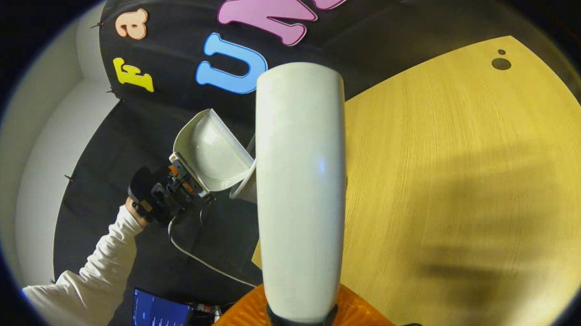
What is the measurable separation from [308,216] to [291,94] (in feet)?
0.18

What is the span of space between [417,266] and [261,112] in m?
0.33

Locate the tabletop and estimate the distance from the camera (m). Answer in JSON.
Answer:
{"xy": [465, 181], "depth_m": 0.236}

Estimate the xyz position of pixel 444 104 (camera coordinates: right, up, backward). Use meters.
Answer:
(0.311, 0.154, -0.329)

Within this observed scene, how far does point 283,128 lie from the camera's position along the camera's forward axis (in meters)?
0.08

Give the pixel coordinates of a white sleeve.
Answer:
[101, 259]

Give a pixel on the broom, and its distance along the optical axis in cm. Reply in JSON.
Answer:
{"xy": [301, 194], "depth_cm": 7.6}

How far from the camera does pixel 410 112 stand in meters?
0.42

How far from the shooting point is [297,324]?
7.2 centimetres

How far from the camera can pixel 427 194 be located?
29.5 cm

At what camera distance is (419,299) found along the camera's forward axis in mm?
197

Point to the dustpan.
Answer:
(208, 152)

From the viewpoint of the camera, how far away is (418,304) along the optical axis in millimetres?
191

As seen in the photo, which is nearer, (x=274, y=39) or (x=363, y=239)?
(x=363, y=239)

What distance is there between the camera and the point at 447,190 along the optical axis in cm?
26.1

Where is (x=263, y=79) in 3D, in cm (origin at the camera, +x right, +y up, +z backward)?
(-1.2, 4.3, -8.7)

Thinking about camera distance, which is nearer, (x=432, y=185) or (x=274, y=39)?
(x=432, y=185)

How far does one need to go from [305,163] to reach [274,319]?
0.272 ft

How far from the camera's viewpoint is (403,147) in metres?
0.40

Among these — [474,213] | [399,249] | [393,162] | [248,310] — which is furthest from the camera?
[393,162]

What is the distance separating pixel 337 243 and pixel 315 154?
0.140 feet
